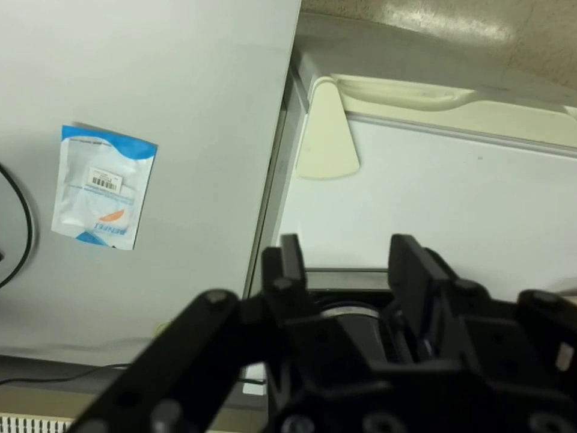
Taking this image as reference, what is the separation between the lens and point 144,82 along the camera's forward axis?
2.014ft

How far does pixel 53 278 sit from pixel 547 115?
790 mm

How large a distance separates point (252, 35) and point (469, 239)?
1.295ft

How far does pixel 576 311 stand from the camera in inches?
4.71

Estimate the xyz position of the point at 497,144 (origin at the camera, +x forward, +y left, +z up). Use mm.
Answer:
(541, -250, 86)

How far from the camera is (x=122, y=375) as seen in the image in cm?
9.0

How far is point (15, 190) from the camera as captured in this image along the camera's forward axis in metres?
0.68

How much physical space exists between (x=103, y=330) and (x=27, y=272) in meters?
0.17

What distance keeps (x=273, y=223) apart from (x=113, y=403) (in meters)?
0.59

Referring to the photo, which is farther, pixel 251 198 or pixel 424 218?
pixel 251 198

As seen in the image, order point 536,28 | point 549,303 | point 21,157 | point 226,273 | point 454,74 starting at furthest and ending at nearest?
1. point 536,28
2. point 226,273
3. point 21,157
4. point 454,74
5. point 549,303

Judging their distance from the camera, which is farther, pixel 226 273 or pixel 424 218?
pixel 226 273

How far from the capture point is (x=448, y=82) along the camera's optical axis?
534mm

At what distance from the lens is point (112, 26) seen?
576mm

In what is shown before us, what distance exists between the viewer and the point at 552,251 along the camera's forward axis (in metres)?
0.60

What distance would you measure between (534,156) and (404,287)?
47.6 centimetres

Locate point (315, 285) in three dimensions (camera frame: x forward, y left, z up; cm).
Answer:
(57.0, -3.4, -9.0)

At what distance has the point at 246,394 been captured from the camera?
33.08 inches

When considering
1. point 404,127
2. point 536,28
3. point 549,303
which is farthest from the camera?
point 536,28

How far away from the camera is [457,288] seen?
0.13m

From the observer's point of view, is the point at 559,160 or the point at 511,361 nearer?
the point at 511,361

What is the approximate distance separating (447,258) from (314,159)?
0.753 feet

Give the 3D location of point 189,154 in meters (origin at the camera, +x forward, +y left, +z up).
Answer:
(0.667, 0.152, 0.095)
